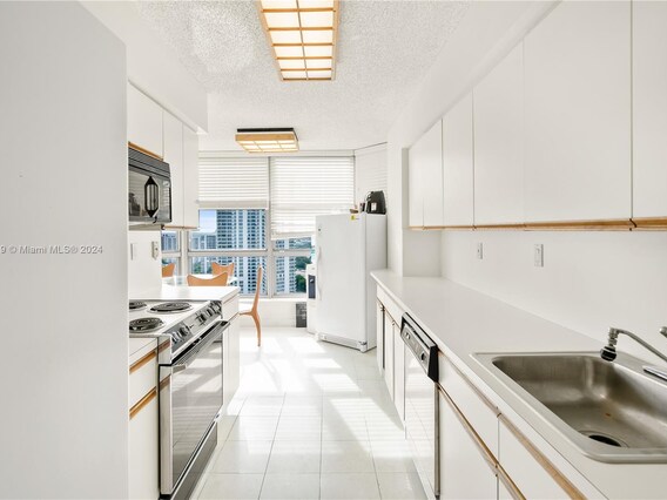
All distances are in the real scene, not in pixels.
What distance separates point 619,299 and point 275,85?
8.87 feet

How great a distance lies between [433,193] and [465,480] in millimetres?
1856

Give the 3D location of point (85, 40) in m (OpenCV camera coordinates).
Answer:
(-0.56, -0.47, 0.79)

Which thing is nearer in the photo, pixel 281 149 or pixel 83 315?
pixel 83 315

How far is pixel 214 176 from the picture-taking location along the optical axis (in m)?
5.34

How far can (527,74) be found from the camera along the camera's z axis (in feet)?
4.57

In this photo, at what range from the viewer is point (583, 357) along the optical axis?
4.11 ft

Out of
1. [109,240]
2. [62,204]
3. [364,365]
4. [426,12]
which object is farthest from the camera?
[364,365]

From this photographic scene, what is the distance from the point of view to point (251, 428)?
2.53m

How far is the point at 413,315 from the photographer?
1952 mm

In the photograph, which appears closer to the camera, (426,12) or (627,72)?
(627,72)

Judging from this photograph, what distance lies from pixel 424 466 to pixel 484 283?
48.8 inches

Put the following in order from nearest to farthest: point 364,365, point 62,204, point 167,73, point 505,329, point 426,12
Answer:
point 62,204, point 505,329, point 426,12, point 167,73, point 364,365

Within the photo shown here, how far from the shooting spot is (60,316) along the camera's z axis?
2.40 ft

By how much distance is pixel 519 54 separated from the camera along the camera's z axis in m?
1.45

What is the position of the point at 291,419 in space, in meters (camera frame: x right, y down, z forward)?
(-0.31, 1.27, 2.66)

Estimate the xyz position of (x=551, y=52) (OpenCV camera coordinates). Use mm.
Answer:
(752, -684, 1240)

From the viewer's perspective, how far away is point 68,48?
75cm

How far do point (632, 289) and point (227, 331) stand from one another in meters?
2.34

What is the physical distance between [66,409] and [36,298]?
0.25 meters

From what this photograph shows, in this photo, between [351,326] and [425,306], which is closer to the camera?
[425,306]

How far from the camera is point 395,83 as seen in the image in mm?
2936

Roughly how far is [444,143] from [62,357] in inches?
91.4
